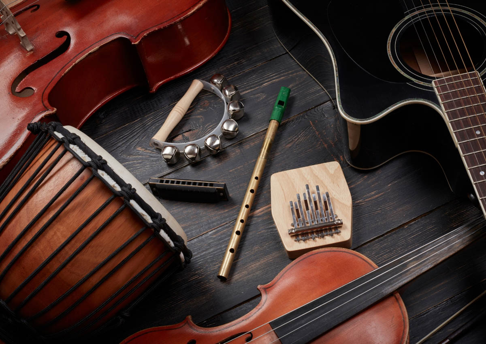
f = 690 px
Q1. distance from the wooden block body at pixel (297, 185) to the kalimba metal tine at pixel (311, 206) (mm)? A rough figure will do. Answer in a sentence.
A1. Going straight from the wooden block body at pixel (297, 185) to the kalimba metal tine at pixel (311, 206) covers 35 mm.

Q2. Can you tell if the point at (54, 144) is closer to the camera than the wooden tambourine handle at pixel (177, 112)?
A2. Yep

Q3. Depth reading at the harmonica at pixel (188, 190) (mm)? A rough figure will do. Answer in a sentence.
A3. Looking through the camera, the harmonica at pixel (188, 190) is about 889 mm away.

